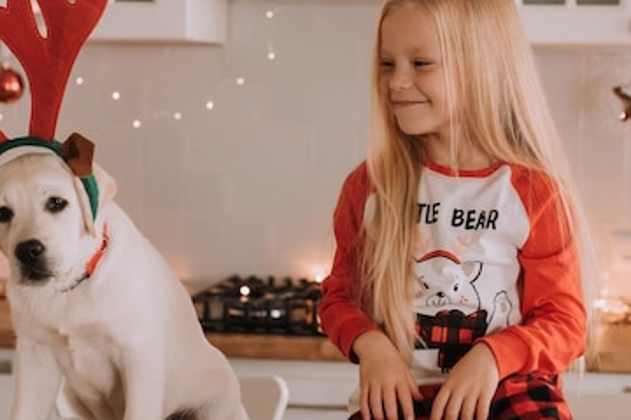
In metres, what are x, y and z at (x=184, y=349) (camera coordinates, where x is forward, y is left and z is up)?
(1.70, 0.16, -0.18)

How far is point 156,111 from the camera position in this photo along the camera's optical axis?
329 cm

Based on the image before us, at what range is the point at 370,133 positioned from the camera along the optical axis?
189 cm

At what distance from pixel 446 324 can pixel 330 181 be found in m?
1.50

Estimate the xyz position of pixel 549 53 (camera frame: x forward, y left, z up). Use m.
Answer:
(3.13, -0.55, 0.37)

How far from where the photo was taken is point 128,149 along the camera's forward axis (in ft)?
10.8

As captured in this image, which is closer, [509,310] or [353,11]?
[509,310]

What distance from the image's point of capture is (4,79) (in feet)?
10.6

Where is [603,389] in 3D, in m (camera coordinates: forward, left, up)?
(2.66, -0.57, -0.36)

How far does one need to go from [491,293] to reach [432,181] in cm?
18

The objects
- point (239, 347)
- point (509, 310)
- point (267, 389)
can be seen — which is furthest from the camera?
point (239, 347)

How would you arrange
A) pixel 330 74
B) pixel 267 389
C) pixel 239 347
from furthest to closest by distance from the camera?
1. pixel 330 74
2. pixel 239 347
3. pixel 267 389

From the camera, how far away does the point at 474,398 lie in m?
1.61

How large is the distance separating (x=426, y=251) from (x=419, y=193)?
9 centimetres

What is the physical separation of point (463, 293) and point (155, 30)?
1.38 meters

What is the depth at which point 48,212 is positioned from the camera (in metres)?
1.48

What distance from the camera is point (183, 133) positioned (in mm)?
3282

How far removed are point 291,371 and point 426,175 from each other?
101 centimetres

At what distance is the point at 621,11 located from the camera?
9.20 feet

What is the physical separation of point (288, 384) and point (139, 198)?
0.76 m

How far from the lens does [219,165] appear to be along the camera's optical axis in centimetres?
328

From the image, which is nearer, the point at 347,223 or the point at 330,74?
the point at 347,223

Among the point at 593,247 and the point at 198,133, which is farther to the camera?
the point at 198,133
